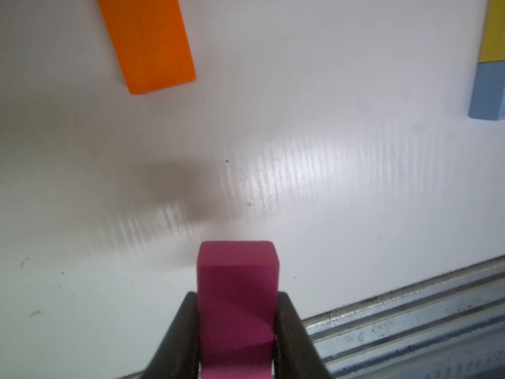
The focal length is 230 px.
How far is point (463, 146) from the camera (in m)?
0.14
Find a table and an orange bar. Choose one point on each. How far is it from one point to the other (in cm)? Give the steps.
Table: pixel (20, 184), depth ≈ 11.1 cm
Orange bar: pixel (145, 27), depth ≈ 8.8 cm
Difference in the image plane ≈ 9.3 cm
Depth difference = 11.1 - 8.8 = 2.3 cm
Distance = √(difference in the image plane² + depth difference²) = √(9.3² + 2.3²) = 9.6 cm
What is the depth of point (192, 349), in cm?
7.4
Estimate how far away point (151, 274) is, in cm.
13.9
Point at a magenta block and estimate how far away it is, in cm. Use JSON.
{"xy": [236, 265], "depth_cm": 8.0}
